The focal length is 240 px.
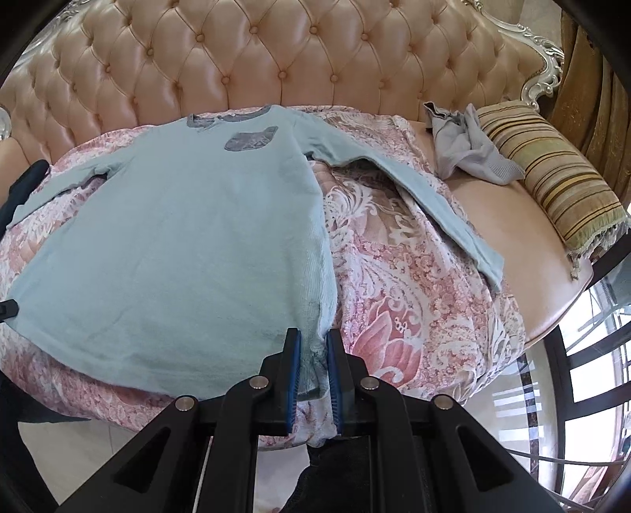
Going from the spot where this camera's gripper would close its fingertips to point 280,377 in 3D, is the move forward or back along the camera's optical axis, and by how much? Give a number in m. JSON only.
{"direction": "back", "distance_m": 0.050}

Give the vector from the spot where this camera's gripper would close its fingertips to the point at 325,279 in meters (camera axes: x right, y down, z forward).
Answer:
(0.007, -0.031, 0.018)

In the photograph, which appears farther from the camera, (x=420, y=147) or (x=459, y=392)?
(x=420, y=147)

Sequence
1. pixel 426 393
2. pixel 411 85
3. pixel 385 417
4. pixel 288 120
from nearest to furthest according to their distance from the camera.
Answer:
pixel 385 417
pixel 426 393
pixel 288 120
pixel 411 85

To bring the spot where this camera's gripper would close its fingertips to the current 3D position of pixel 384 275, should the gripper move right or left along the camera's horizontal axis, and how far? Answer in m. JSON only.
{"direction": "right", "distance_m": 0.059}

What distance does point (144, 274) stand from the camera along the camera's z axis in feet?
0.528

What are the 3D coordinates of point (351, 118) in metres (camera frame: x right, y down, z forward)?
(0.080, -0.311, 0.427)

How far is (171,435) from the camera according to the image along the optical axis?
4.7 centimetres

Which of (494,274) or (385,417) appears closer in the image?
(385,417)

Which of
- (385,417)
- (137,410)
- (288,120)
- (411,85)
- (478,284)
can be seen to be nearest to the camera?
(385,417)

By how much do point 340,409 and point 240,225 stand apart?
0.542 feet

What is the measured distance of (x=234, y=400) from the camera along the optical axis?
6.4 cm

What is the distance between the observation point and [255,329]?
14.2cm

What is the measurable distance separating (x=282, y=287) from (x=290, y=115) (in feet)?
1.133

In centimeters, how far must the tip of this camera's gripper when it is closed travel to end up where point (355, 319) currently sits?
5.6

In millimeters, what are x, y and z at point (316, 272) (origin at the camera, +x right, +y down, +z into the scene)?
(2, 2, 150)

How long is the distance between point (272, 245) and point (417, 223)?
15.1cm

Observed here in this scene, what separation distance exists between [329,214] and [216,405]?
18.8cm

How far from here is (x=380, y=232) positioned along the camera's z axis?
22.5 cm

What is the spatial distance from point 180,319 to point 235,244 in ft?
0.230

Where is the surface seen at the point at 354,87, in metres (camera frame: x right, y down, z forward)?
(0.105, -0.463, 0.483)

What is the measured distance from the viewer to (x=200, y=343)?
13.5 centimetres

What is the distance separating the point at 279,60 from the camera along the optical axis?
40.8 centimetres

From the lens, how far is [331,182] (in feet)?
0.817

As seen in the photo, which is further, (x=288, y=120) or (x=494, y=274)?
(x=288, y=120)

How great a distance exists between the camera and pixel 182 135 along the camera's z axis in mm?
316

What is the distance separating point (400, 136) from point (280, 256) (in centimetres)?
40.3
